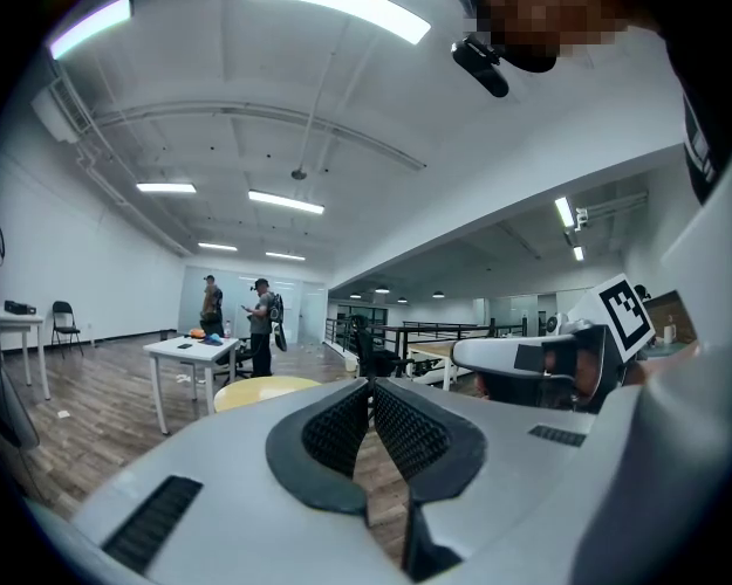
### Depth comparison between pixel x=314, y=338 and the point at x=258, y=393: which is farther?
pixel x=314, y=338

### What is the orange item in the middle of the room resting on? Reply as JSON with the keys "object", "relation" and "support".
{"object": "orange item", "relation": "on", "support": "white table"}

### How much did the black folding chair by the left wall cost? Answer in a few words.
Can't tell from the photo.

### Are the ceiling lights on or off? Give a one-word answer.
On

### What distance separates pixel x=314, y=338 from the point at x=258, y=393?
roughly 19.6 ft

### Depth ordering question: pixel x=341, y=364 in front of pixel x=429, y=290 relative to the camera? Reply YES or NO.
YES

